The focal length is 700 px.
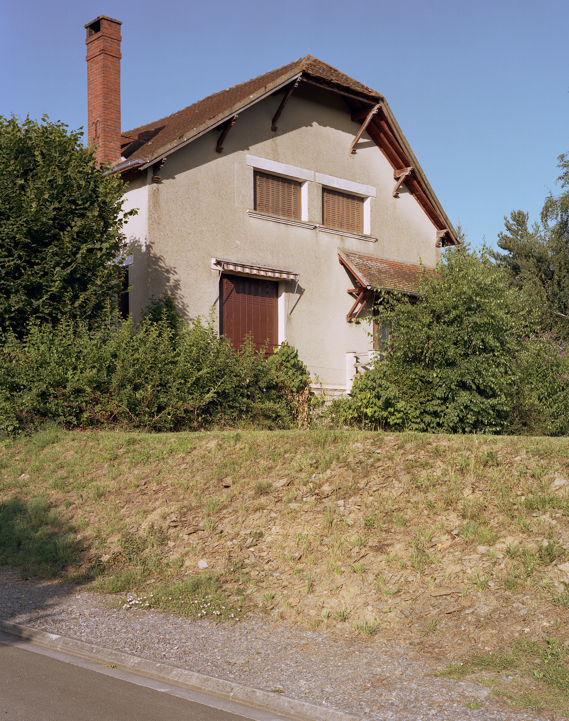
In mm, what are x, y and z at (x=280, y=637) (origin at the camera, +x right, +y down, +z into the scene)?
(-35, 2403, 6086)

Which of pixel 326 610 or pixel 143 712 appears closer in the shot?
pixel 143 712

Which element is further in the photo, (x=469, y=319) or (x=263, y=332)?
(x=263, y=332)

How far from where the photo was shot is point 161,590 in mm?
7172

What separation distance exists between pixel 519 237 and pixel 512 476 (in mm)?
31856

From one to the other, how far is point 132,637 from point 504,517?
380 centimetres

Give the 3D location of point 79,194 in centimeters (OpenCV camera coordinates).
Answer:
(-386, -312, 1320)

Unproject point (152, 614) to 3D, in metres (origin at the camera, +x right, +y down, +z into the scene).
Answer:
(-1.27, 2.43, 6.72)

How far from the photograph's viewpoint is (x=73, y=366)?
12.4 metres

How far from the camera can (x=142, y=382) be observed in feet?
40.8

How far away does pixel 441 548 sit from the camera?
22.9 feet

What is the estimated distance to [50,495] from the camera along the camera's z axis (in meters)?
9.97

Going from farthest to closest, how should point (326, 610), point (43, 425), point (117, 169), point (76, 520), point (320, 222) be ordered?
point (320, 222), point (117, 169), point (43, 425), point (76, 520), point (326, 610)

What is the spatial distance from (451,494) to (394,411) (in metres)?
5.21

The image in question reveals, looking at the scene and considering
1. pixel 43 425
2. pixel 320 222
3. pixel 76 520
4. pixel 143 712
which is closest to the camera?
pixel 143 712

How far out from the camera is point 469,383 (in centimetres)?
1223

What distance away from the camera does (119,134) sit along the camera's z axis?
17016 millimetres

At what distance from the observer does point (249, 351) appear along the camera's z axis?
14406 mm

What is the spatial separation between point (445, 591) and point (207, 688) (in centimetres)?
240

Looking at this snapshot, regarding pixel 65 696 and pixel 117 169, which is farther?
pixel 117 169

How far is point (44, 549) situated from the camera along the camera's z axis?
8492 millimetres

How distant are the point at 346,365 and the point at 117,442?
26.9 feet

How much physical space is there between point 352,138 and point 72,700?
1690 cm
